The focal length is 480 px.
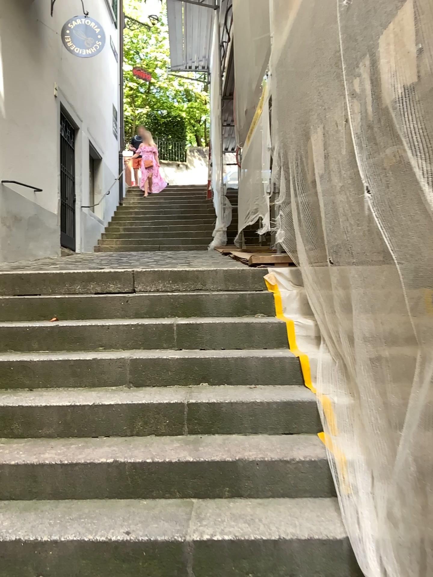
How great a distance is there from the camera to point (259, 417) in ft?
7.38

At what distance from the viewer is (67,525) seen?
68.5 inches

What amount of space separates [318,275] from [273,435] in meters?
0.95

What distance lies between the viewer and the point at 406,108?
1.54 metres

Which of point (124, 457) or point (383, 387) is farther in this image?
point (124, 457)

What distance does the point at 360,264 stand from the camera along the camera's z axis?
6.48 ft

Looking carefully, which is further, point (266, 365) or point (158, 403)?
point (266, 365)

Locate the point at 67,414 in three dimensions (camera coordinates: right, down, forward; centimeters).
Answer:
(-71, 61, 228)

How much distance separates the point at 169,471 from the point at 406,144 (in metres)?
1.50

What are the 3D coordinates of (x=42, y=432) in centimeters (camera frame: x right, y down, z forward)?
(-81, 68, 223)

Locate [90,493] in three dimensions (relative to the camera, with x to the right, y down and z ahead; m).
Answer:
(-0.51, 0.84, 1.95)

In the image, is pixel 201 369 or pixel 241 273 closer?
pixel 201 369

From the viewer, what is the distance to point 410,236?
1533 mm

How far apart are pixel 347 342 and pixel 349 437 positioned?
0.42 meters

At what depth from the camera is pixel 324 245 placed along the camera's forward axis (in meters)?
2.50

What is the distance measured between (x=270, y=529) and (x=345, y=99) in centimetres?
176

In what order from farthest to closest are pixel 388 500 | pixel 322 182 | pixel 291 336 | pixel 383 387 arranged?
1. pixel 291 336
2. pixel 322 182
3. pixel 383 387
4. pixel 388 500

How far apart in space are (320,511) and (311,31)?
2382 mm

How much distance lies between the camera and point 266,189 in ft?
13.5

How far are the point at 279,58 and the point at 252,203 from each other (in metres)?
1.42

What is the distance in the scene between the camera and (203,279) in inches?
135

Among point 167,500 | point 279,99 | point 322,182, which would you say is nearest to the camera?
point 167,500

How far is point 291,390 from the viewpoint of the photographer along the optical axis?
2361 millimetres
